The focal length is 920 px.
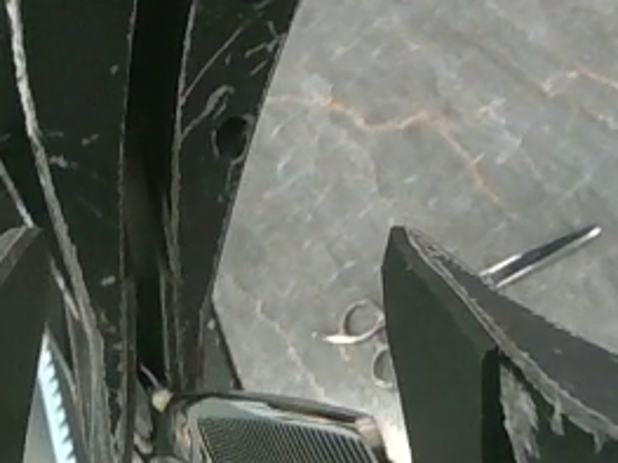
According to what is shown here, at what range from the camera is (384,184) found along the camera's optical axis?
1.873ft

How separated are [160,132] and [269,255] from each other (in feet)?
1.357

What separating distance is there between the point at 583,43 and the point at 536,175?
0.089 m

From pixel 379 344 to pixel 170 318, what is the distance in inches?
13.98

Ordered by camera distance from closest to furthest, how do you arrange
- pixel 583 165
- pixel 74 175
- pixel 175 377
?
pixel 74 175 → pixel 175 377 → pixel 583 165

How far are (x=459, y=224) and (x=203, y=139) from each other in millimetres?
387

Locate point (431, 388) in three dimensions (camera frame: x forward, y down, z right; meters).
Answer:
(0.123, 0.020, 0.016)

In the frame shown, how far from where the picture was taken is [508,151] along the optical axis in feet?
1.799

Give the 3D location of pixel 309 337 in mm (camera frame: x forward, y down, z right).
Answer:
(553, 61, -1)

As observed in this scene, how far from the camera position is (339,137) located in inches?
23.44

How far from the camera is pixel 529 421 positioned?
8.5 centimetres

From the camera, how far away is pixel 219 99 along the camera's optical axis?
0.169 m

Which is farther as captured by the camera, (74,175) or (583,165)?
(583,165)

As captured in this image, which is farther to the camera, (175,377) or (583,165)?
(583,165)

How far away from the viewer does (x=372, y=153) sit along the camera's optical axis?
581 millimetres

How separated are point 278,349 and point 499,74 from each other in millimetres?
214

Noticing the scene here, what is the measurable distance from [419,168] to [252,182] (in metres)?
0.112

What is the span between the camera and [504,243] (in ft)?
1.739

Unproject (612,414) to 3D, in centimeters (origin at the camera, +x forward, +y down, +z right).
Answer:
(8.1, 1.5, 2.5)

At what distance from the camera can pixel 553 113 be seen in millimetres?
546

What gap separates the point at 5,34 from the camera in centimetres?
15.6

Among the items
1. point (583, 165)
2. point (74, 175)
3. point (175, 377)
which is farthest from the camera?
point (583, 165)
